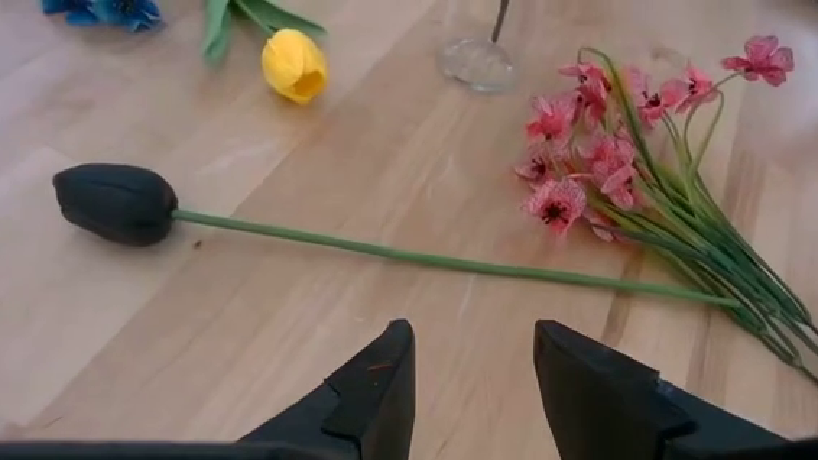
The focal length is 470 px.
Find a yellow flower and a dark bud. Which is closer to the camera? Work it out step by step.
Yellow flower: at (291, 55), depth ≈ 24.2 cm
Dark bud: at (117, 200), depth ≈ 19.0 cm
Compare the depths: 19.0 < 24.2
Closer: dark bud
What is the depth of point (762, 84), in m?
0.375
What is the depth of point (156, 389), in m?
0.187
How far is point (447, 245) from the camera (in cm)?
24.6
